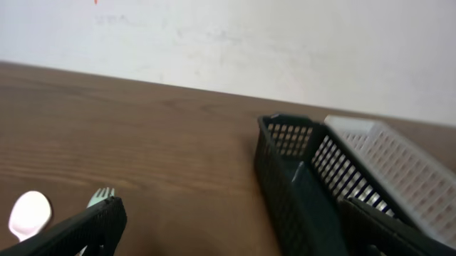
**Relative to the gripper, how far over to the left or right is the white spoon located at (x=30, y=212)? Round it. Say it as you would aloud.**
left: eight inches

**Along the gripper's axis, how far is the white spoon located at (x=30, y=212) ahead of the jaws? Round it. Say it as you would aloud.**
four inches

